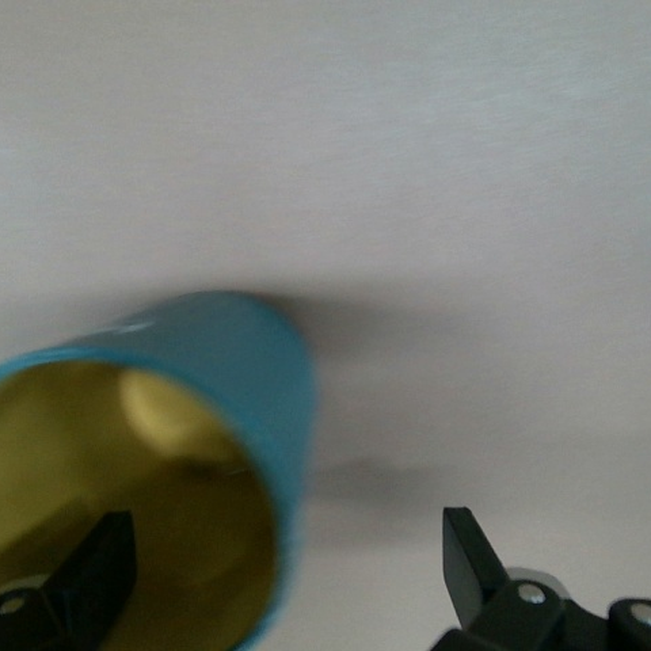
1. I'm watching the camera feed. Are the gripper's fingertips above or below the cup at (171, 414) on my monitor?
Below
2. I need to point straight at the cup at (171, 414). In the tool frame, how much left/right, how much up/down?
Left by 1.8 in, up by 0.9 in
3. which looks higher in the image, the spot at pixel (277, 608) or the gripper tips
The gripper tips
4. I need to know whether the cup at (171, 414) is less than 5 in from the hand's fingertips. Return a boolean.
True
